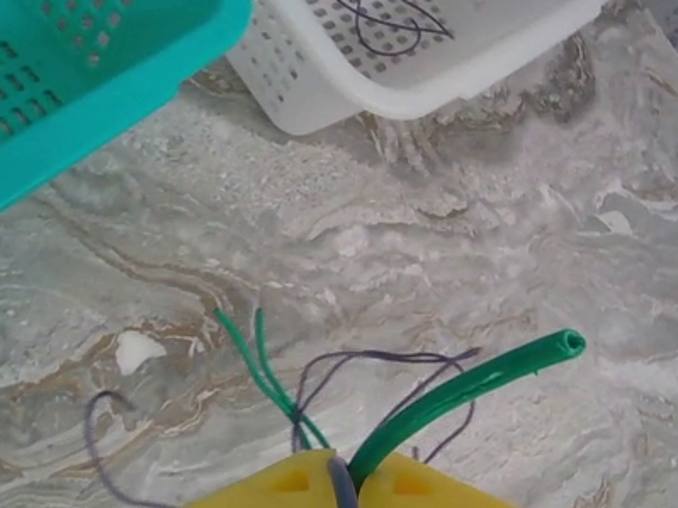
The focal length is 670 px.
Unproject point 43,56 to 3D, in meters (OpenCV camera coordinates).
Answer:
(-0.141, -0.094, 0.313)

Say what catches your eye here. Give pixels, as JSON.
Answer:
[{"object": "green cable", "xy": [464, 388]}]

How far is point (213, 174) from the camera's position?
34.4 cm

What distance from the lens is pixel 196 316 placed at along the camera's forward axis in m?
0.314

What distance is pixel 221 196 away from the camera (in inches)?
13.46

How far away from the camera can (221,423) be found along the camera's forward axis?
0.997ft

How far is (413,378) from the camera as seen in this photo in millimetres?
363

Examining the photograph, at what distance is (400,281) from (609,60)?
0.323 m

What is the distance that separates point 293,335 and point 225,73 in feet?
0.491

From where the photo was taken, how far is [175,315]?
31.0 cm

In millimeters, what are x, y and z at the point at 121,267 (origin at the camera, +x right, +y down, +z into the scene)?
(-100, 6, 305)

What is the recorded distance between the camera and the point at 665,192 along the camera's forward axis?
0.540 m

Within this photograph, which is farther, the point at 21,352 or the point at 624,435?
the point at 624,435

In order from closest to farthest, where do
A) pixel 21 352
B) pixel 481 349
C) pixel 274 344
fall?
pixel 21 352 → pixel 274 344 → pixel 481 349

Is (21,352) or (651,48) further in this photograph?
(651,48)

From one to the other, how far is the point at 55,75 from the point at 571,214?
0.344m

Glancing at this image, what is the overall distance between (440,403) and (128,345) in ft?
0.769

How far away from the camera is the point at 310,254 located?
0.357 m
